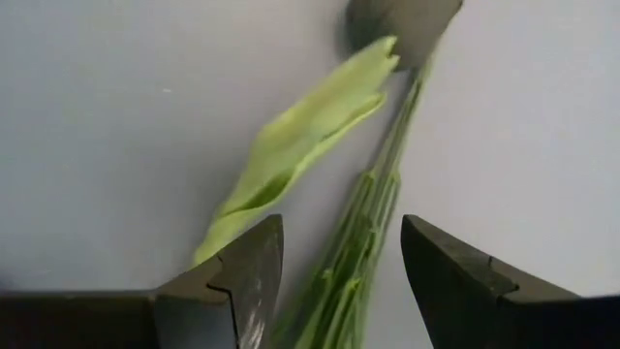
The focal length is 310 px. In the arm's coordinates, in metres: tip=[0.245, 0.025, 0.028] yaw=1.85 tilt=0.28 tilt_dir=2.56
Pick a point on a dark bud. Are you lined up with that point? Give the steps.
Dark bud: at (402, 23)
Spot straight below the gripper: (320, 203)
Error right in the image: about 0.026 m
Error up in the image: about 0.074 m
Image right, in the arm's axes = (cos(yaw), sin(yaw)) = (cos(1.85), sin(1.85)) = (-0.276, 0.961)
Image up, in the arm's axes = (-sin(yaw), cos(yaw)) = (-0.961, -0.276)
Move = error right * image right + error up * image up = 0.026 * (-0.276, 0.961) + 0.074 * (-0.961, -0.276) = (-0.078, 0.005) m
Goal = tip + move = (0.245, 0.025) + (-0.078, 0.005) = (0.167, 0.030) m
Distance to move = sqrt((-0.078)^2 + 0.005^2) = 0.078 m
Lined up (within 0.02 m)? 0.078 >= 0.02, so no
